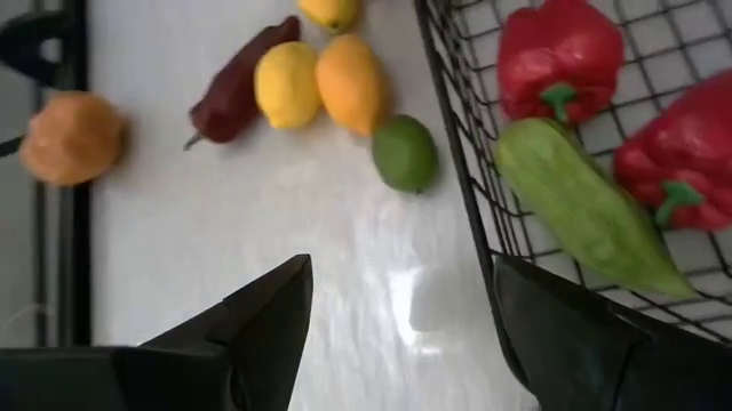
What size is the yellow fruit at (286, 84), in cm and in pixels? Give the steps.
Actual size ≈ 6.1 cm
Endpoints: (283, 43), (290, 128)
Apparent size = √((290 - 283)² + (128 - 43)²) = 85 px
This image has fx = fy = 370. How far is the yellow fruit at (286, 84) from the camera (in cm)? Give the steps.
Depth = focal length × actual size / apparent size = 370 × 6.1 / 85 = 26.6 cm
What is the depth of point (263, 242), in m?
0.31
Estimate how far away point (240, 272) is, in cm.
30.8
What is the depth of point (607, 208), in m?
0.20
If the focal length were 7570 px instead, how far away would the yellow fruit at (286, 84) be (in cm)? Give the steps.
Depth = focal length × actual size / apparent size = 7570 × 6.1 / 85 = 543.3 cm
